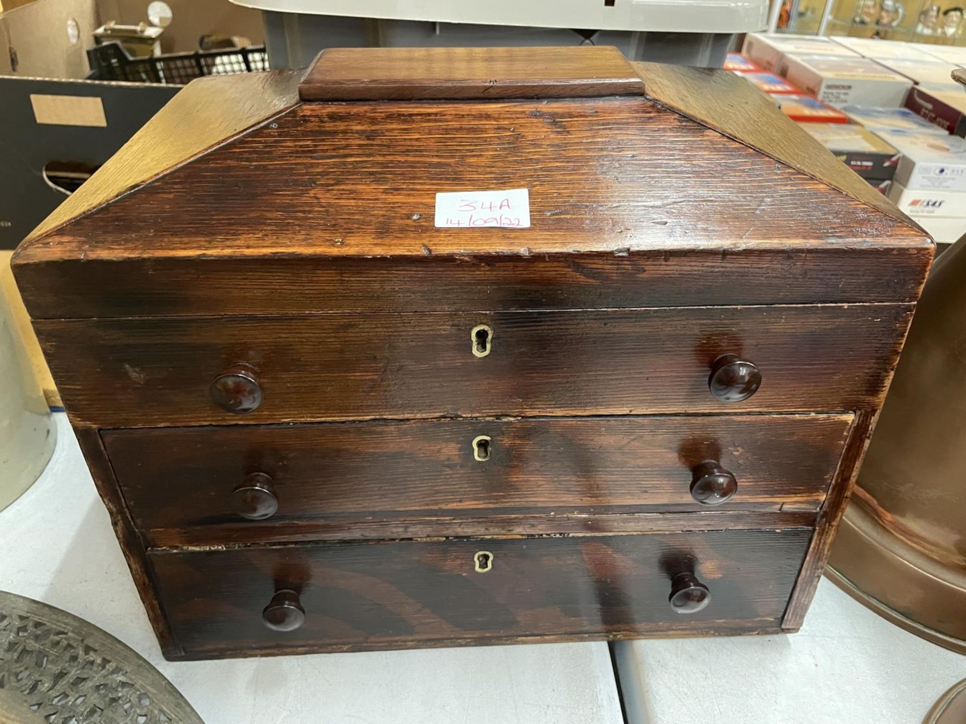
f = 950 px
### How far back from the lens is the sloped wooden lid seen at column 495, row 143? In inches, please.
17.6

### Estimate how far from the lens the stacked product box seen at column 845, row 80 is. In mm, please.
853

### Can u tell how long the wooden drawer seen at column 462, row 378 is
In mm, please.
393

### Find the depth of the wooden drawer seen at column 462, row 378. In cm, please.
45.3

